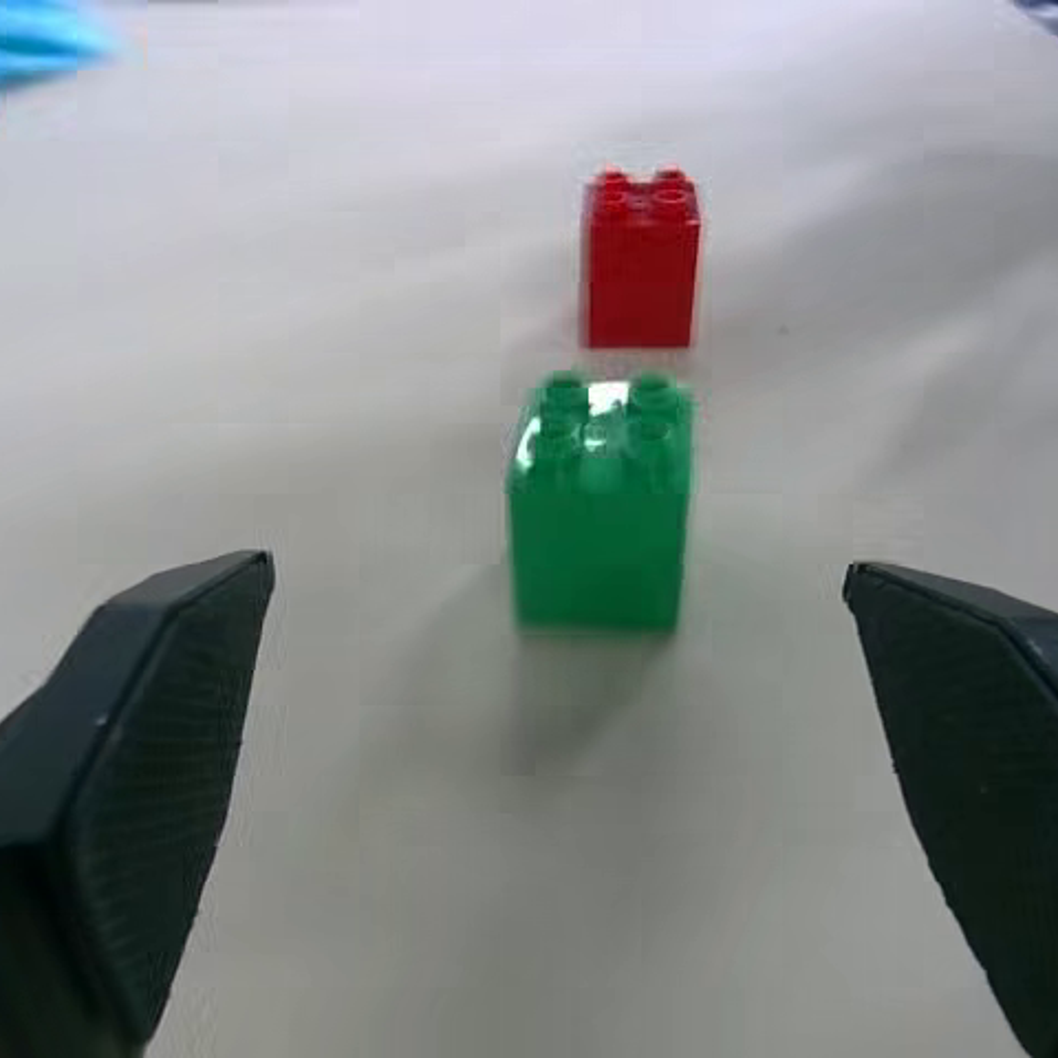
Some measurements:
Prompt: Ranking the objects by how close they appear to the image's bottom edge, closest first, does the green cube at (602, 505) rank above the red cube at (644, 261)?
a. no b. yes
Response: b. yes

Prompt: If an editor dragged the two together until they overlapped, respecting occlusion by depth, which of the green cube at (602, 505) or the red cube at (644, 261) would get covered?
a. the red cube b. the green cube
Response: a. the red cube

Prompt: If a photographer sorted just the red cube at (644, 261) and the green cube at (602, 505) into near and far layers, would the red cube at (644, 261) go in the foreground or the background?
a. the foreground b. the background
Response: b. the background

